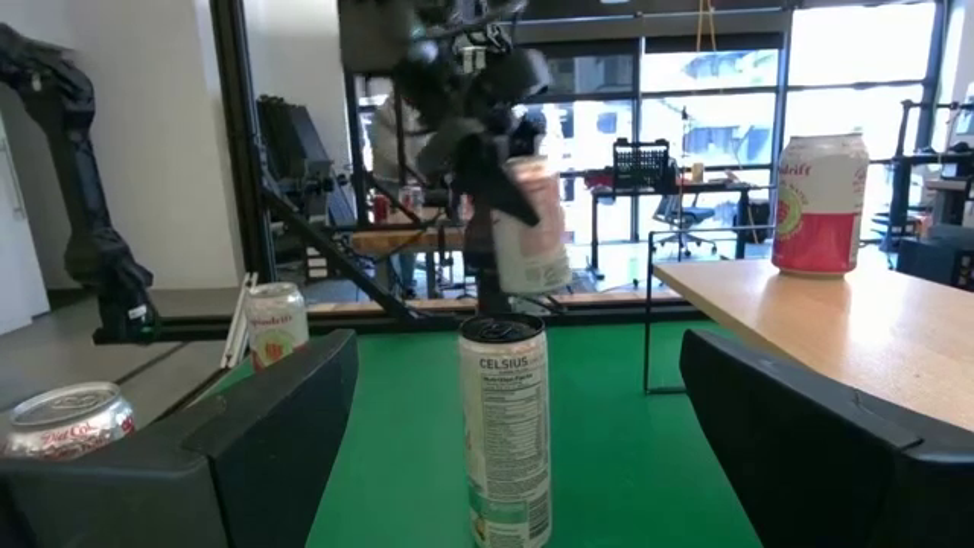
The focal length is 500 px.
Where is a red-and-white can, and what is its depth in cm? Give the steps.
Pixel: (824, 166)
Edge pixels: (814, 274), (826, 136)
Span in pixels = √((826 − 814)² + (274 − 136)²) = 139 px
True span ≈ 11.9 cm
Depth = focal length × true span ÷ span in pixels = 500 × 11.9 ÷ 139 = 42.8 cm
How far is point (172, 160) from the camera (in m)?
3.63
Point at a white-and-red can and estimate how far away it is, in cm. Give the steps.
Pixel: (276, 299)
Edge pixels: (249, 328), (306, 321)
Span in pixels = √((306 − 249)² + (328 − 321)²) = 57 px
True span ≈ 5.6 cm
Depth = focal length × true span ÷ span in pixels = 500 × 5.6 ÷ 57 = 49.1 cm
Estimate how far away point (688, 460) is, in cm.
45.3
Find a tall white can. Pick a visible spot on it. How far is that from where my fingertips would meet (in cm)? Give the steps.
Where the fingertips would meet: at (532, 357), depth ≈ 10.9 cm
Tall white can: at (502, 337), depth ≈ 27.5 cm
Ahead = object depth − fingertip depth = 27.5 − 10.9 = 16.6 cm
Right of the fingertips ≈ 0.0 cm
Down from the fingertips ≈ 1.7 cm
Straight-line distance = √(ahead² + right² + down²) = √(16.6² + 0.0² + 1.7²) = 16.7 cm
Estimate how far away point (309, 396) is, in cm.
8.2
